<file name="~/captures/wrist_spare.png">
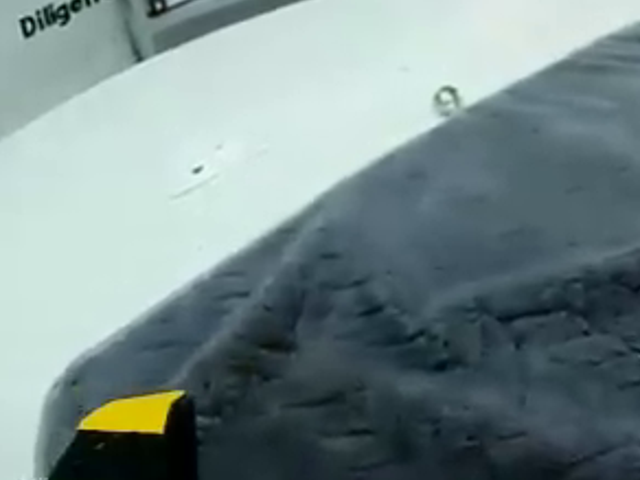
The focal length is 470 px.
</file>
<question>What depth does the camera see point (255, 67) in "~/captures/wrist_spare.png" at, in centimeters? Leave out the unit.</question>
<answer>57.5</answer>
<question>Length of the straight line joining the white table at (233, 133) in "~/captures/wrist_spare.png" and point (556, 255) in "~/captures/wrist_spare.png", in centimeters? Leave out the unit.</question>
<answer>30.7</answer>
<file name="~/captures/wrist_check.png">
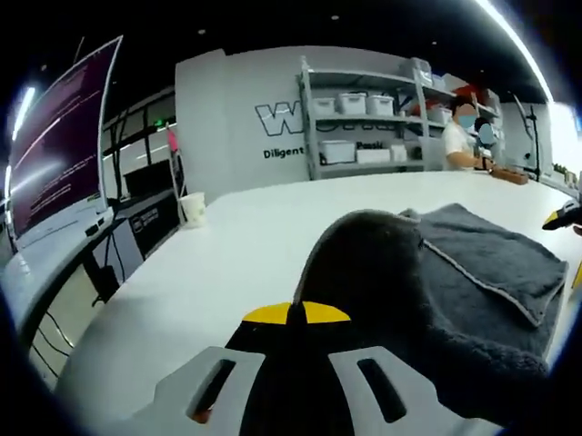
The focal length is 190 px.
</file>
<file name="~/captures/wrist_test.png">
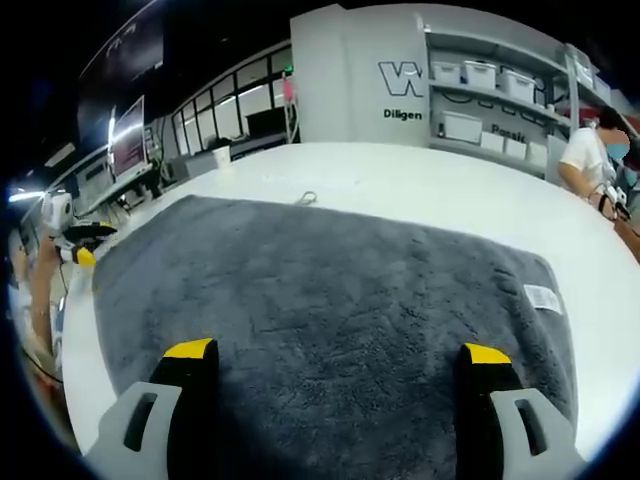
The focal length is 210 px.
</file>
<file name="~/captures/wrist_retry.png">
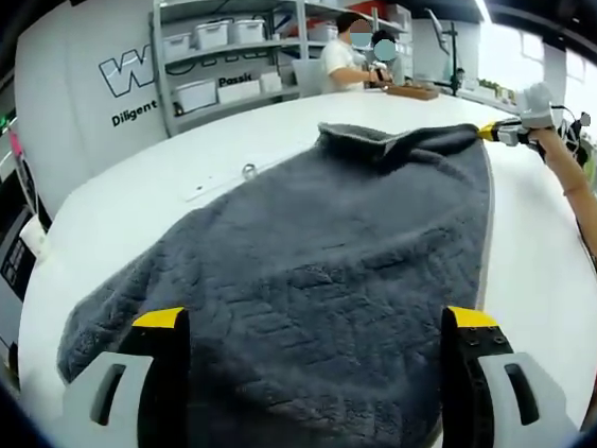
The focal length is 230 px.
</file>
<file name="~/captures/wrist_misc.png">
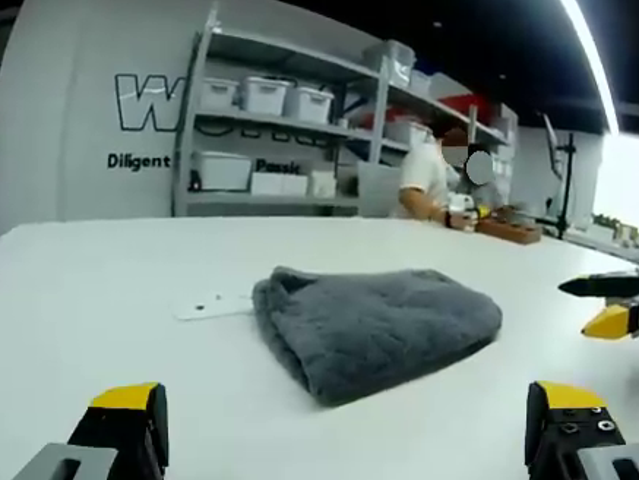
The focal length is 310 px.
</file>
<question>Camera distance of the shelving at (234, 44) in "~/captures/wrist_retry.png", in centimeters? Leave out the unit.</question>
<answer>157.5</answer>
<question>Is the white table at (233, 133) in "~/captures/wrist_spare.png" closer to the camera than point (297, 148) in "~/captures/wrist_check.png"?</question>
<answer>Yes</answer>
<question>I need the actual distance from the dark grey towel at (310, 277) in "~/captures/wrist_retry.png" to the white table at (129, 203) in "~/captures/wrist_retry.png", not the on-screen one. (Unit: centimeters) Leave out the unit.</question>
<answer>38.4</answer>
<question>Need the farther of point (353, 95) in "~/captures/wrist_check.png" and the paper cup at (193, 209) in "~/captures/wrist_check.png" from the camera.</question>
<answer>point (353, 95) in "~/captures/wrist_check.png"</answer>
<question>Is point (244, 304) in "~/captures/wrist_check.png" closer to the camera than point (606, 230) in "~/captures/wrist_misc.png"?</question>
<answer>Yes</answer>
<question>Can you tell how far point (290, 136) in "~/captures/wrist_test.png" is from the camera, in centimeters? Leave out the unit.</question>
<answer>251.7</answer>
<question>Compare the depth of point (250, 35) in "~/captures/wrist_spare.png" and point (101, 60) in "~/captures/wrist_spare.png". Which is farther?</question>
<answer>point (101, 60) in "~/captures/wrist_spare.png"</answer>
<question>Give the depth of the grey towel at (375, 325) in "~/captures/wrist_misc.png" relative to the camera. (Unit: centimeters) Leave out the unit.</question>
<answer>25.5</answer>
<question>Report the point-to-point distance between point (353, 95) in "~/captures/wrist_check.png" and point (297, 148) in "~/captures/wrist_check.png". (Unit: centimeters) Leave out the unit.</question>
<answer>104.7</answer>
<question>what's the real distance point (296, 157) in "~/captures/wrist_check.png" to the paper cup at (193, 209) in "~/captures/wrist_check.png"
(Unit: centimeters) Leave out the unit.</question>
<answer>223.7</answer>
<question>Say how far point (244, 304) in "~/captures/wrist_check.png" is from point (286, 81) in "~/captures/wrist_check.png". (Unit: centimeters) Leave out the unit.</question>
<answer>279.5</answer>
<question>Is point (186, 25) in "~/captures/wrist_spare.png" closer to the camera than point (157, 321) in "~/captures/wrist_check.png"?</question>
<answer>No</answer>
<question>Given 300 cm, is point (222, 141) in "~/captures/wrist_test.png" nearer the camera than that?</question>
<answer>Yes</answer>
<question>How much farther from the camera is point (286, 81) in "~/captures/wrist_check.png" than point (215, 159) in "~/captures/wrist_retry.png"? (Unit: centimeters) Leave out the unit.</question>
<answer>173.9</answer>
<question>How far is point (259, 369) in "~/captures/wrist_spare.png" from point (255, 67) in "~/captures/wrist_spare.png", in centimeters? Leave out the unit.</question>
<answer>47.1</answer>
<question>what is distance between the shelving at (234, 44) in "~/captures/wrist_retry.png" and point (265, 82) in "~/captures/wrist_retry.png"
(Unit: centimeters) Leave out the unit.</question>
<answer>63.9</answer>
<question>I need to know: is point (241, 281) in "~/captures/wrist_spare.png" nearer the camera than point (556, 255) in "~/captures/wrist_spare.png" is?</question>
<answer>No</answer>
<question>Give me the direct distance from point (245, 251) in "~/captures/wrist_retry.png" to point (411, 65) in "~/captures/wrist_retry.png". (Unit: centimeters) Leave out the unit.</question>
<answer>535.1</answer>
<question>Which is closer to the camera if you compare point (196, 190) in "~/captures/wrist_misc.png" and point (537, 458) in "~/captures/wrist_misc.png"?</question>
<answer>point (537, 458) in "~/captures/wrist_misc.png"</answer>
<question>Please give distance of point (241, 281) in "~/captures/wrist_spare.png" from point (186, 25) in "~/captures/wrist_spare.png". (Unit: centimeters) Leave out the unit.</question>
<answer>242.3</answer>
